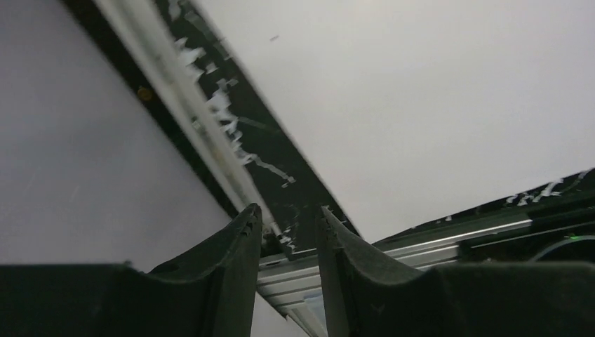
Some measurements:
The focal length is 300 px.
Is pixel x=149, y=152 nearer to the camera than pixel x=98, y=213, or the other way round?
Answer:
pixel x=98, y=213
How far back from the lens is pixel x=527, y=246, in cm?
Answer:
31.4
Distance from pixel x=462, y=40 to pixel x=98, y=213, in cm?
Answer:
24.2
